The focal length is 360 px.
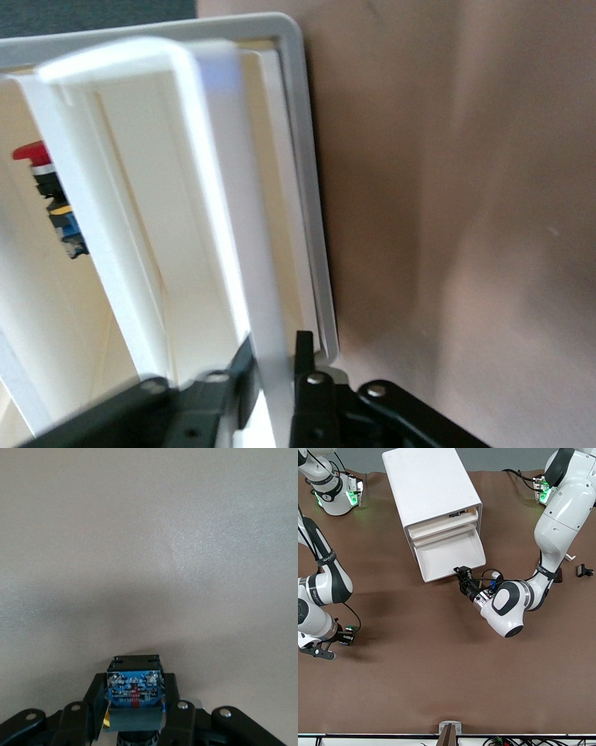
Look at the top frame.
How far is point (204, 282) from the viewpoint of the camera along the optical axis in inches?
14.83

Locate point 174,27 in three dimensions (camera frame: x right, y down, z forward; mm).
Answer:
(-71, -113, 201)

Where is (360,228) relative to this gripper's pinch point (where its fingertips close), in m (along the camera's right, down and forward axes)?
(0.047, -0.062, 0.063)

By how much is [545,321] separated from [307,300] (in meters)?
0.199

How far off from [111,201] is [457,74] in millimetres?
206

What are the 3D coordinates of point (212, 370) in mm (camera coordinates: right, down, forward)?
(-31, 50, 125)

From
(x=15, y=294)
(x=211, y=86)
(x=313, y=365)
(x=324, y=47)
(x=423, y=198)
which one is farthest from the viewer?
(x=15, y=294)

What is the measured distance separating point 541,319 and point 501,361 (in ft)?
0.100

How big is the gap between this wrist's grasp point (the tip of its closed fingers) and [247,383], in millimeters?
37

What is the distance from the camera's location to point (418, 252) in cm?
17.5

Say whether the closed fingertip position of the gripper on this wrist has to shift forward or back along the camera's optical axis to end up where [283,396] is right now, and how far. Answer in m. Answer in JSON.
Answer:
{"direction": "back", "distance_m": 0.022}

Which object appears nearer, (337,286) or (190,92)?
(190,92)

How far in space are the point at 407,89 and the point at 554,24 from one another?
0.064 metres

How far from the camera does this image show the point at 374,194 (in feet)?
0.658

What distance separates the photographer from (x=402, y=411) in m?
0.101

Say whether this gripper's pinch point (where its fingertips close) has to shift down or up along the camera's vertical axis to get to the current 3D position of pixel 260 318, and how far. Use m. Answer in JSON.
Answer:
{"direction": "up", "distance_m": 0.030}

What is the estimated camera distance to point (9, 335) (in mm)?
231

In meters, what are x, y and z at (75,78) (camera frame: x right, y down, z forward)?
(-0.114, -0.076, 0.181)

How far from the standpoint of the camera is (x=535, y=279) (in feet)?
0.382

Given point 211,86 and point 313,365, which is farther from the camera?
point 313,365

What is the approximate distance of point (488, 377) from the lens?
0.148 m

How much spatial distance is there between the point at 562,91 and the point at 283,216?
0.643ft

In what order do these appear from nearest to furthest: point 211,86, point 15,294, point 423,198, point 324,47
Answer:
point 211,86
point 423,198
point 324,47
point 15,294

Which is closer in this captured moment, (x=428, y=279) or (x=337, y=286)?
(x=428, y=279)

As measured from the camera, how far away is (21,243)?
260 millimetres

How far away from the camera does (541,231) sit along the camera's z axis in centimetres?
11.1

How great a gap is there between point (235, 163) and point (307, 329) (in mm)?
227
